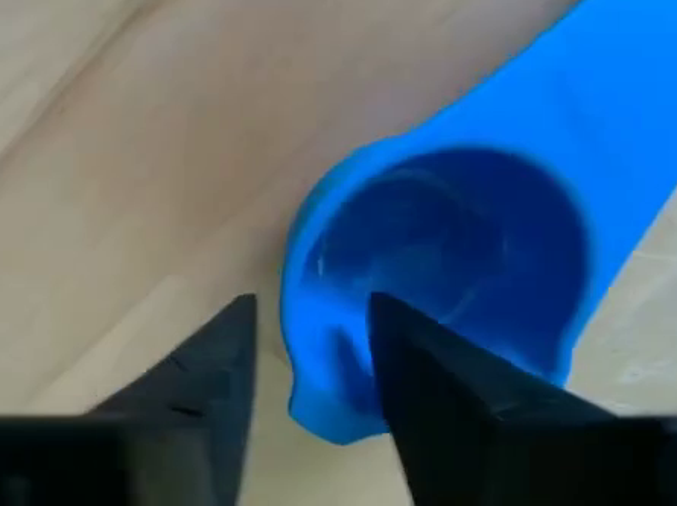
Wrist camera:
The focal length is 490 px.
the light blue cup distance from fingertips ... 4.3 centimeters
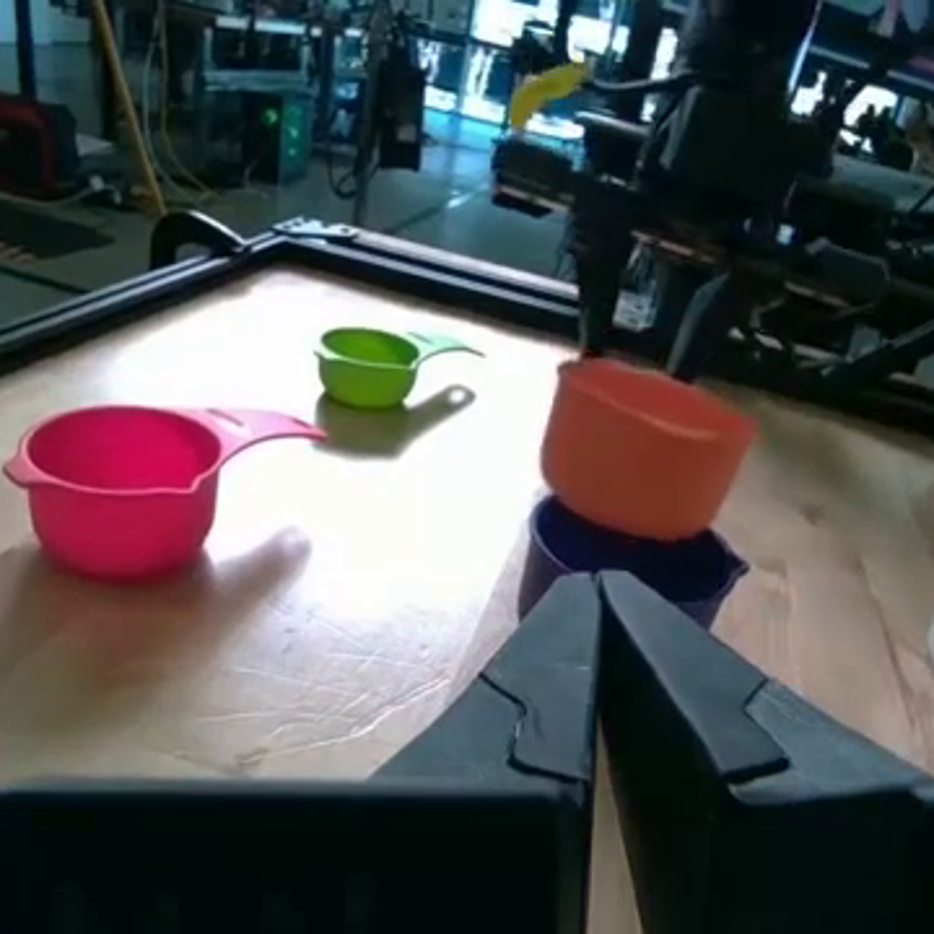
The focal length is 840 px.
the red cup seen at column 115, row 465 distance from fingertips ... 31.4 centimeters
